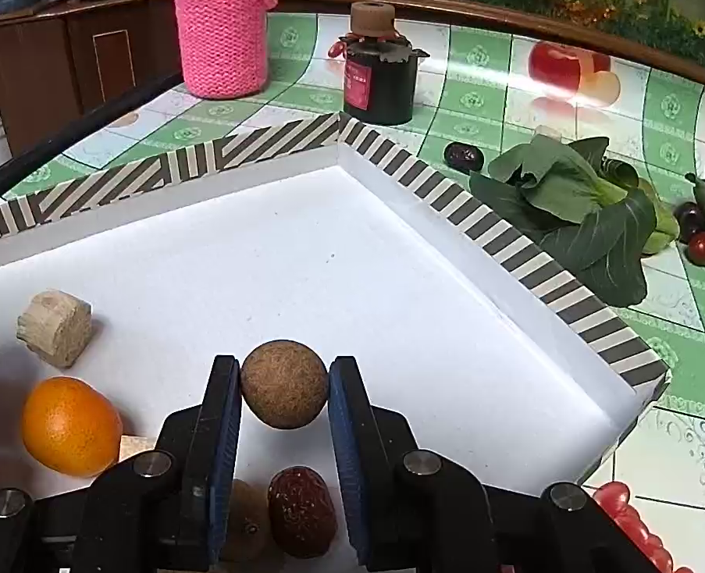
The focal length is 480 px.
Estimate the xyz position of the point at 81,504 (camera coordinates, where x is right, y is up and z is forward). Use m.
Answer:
(-0.046, -0.040, 0.070)

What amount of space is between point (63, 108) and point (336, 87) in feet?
3.781

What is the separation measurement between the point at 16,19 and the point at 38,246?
1298 millimetres

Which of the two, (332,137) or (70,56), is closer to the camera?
(332,137)

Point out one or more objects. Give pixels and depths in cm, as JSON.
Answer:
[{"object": "red date", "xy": [301, 512], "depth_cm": 12.7}, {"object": "small brown round fruit", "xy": [284, 383], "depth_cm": 11.3}]

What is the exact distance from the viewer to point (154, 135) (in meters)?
0.330

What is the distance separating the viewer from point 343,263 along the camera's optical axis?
23.0cm

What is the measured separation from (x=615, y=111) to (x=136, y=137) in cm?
41.6

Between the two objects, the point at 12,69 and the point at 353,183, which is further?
the point at 12,69

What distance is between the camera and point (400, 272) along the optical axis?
0.228m

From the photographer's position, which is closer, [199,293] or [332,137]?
[199,293]

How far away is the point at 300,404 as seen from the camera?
115mm

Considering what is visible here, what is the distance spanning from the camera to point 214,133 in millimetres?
337

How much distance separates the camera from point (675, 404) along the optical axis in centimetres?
18.1

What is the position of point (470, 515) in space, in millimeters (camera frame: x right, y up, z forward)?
(20, -37, 70)

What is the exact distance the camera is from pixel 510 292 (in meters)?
0.203

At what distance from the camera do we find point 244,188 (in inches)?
10.50

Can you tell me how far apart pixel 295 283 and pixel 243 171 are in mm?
84
